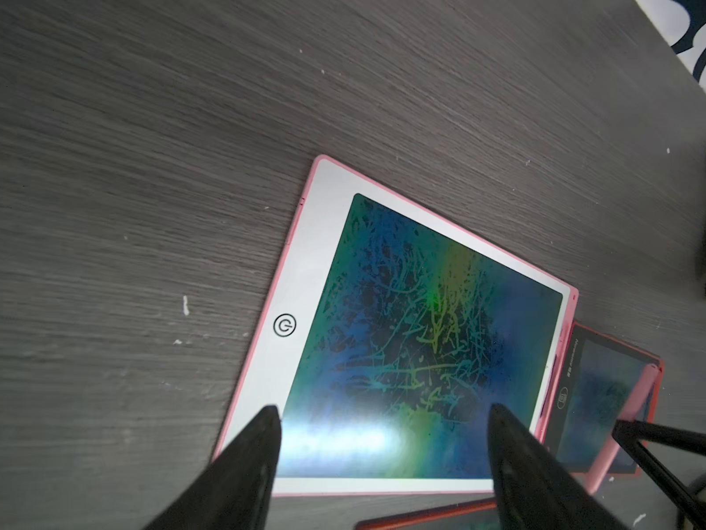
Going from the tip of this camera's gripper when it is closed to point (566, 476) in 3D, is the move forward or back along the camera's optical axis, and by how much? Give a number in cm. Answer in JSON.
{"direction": "back", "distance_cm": 3.2}

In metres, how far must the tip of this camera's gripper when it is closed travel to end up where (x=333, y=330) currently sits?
0.095

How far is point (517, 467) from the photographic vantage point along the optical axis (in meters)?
0.074

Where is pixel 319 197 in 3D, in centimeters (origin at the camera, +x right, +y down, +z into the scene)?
(-1.9, -3.8, 17.9)

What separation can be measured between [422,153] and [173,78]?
0.489 ft

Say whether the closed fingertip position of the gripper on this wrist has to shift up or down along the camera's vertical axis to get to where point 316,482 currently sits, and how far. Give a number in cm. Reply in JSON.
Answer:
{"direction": "down", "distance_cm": 8.0}

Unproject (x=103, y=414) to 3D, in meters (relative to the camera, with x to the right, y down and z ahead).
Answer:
(-0.117, 0.066, 0.150)

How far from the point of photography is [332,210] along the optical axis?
0.182 metres

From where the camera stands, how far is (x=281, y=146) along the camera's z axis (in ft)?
0.558

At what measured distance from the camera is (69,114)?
137 mm

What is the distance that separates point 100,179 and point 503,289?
26.8 centimetres

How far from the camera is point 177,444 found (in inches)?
6.42

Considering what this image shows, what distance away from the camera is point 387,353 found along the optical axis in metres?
0.205

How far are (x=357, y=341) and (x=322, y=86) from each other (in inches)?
5.87

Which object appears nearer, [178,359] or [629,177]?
[178,359]

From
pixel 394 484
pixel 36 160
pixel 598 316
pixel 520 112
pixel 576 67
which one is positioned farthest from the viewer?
pixel 598 316

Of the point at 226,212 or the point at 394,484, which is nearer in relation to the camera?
the point at 226,212

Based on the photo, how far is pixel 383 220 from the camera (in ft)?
0.642

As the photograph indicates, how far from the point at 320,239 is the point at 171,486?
0.474ft

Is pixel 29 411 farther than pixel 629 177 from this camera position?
No

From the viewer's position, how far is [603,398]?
31.6cm

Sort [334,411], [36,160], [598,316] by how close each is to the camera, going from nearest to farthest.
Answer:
[36,160] < [334,411] < [598,316]

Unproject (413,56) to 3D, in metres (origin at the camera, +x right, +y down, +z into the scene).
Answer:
(0.042, -0.134, 0.197)

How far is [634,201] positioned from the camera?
0.318m

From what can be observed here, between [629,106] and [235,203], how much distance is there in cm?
41.6

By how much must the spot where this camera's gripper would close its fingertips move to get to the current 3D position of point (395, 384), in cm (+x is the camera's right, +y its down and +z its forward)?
(2.3, 3.0, 11.3)

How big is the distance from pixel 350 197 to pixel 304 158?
34mm
